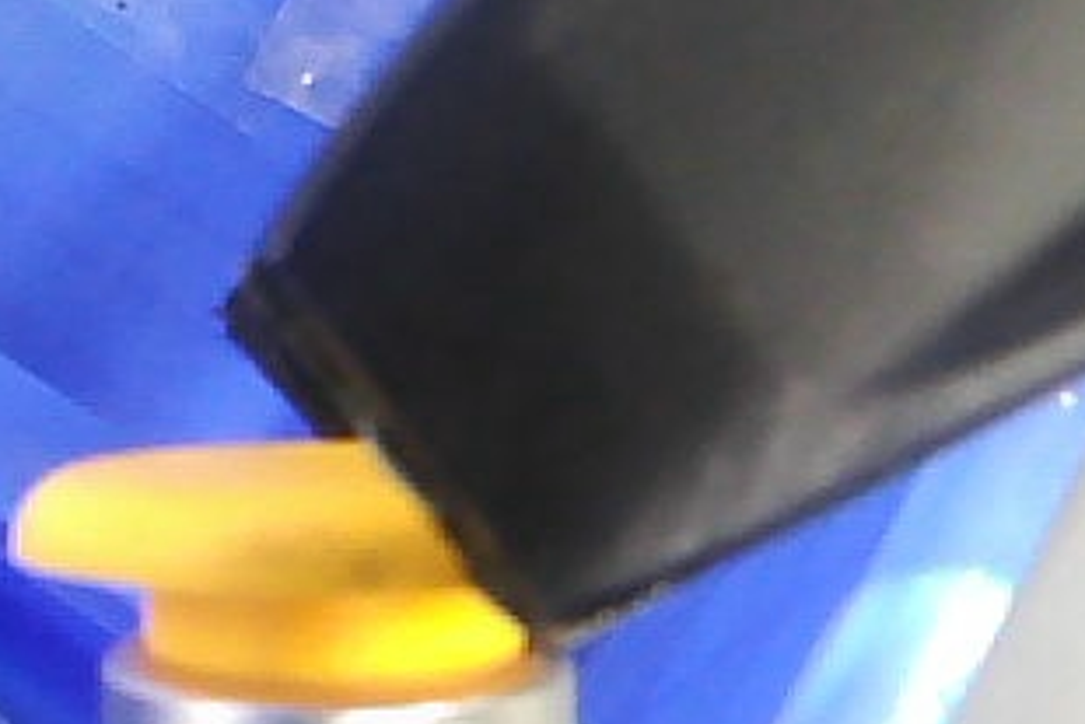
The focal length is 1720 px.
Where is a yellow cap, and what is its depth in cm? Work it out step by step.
Pixel: (295, 568)
Opposite edges: (269, 445), (269, 697)
Apparent size = 697 - 445 = 252 px
Physical size ≈ 1.5 cm
Depth = focal length * physical size / apparent size = 1720 * 1.5 / 252 = 10.2 cm
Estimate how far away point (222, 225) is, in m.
0.38
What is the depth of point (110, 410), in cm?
35.9
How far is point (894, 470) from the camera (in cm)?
8.7
